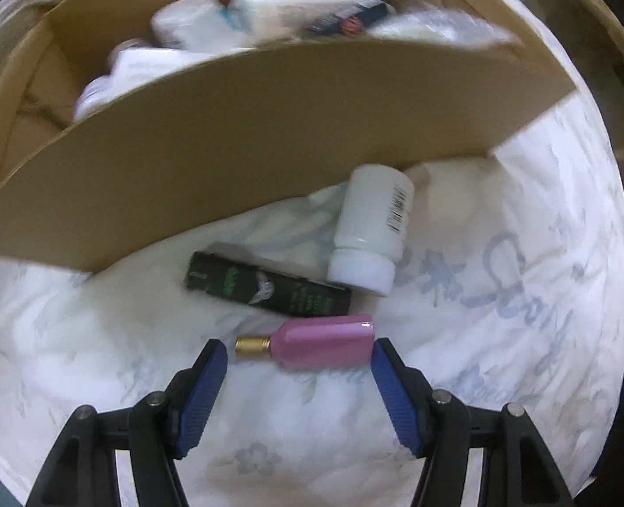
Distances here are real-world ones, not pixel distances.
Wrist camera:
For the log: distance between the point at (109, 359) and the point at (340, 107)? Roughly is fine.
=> Somewhere around 16 cm.
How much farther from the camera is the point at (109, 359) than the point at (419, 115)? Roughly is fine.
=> I'd say 2 cm.
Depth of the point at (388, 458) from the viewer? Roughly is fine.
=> 11 cm from the camera.
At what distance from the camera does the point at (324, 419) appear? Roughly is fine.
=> That's 11 cm.
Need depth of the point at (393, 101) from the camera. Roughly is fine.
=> I'd say 7 cm.
